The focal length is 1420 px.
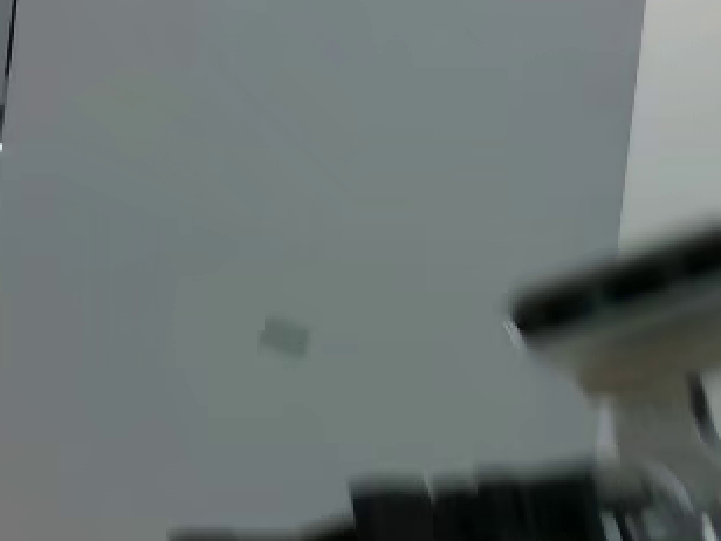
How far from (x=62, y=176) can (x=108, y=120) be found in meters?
0.048

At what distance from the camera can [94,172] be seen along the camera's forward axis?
918 millimetres

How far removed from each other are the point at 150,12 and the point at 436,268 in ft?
0.817

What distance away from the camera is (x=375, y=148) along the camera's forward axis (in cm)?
92.1

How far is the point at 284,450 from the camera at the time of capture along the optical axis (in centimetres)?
89.9

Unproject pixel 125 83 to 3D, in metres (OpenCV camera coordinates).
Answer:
(-0.153, -0.123, 0.925)

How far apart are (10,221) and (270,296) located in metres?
0.177

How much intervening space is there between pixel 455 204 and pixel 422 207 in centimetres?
2.0

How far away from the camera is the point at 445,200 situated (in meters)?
0.918

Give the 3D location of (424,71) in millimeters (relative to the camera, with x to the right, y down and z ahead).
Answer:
(40, -126, 927)

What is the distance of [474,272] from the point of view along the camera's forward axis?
35.94 inches

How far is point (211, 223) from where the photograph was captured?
3.001 feet

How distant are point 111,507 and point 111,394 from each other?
0.236ft

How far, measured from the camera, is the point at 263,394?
0.902 meters

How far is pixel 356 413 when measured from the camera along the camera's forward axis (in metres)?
0.902

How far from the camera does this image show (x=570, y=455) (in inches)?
35.45

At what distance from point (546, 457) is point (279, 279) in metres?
0.199

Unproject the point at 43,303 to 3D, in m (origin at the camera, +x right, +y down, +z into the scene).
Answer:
(-0.205, 0.021, 0.908)
